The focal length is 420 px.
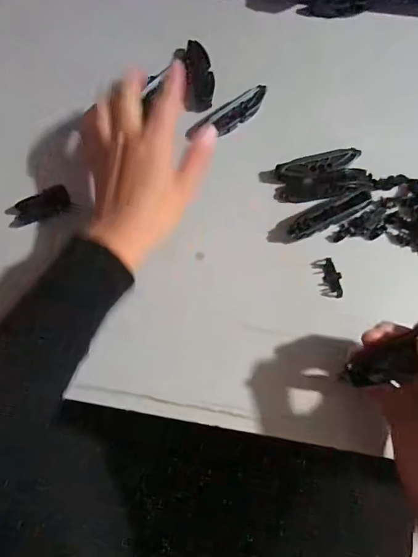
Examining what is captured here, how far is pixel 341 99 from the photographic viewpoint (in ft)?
2.766

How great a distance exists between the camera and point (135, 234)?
303 millimetres

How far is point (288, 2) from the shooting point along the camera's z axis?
1.496 feet

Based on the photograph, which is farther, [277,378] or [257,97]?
[257,97]

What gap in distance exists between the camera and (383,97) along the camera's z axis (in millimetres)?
801

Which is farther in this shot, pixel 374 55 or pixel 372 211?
pixel 374 55

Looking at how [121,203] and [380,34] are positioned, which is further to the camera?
[380,34]

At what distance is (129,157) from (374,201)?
8.59 inches

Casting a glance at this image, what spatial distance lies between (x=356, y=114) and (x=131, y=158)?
26.93 inches

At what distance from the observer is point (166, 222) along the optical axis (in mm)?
316

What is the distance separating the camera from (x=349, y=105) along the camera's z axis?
83.9 cm

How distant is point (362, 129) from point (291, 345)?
2.156ft

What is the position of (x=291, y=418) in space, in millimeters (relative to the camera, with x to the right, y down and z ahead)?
(64, 108, 324)

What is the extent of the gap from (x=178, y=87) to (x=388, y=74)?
0.628m

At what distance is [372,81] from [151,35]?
1.390 feet

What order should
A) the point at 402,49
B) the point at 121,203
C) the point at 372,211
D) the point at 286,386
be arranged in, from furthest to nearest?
the point at 402,49 > the point at 372,211 > the point at 286,386 > the point at 121,203

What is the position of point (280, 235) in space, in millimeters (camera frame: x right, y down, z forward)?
(62, -38, 366)

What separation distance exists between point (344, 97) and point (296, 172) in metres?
0.565

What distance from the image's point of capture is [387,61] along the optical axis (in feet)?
2.545

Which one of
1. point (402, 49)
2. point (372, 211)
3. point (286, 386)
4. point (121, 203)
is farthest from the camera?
point (402, 49)

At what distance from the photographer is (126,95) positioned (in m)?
0.326

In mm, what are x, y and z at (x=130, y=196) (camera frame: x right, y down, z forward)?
(-56, -58, 298)

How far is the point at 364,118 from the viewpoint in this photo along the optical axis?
2.724 ft
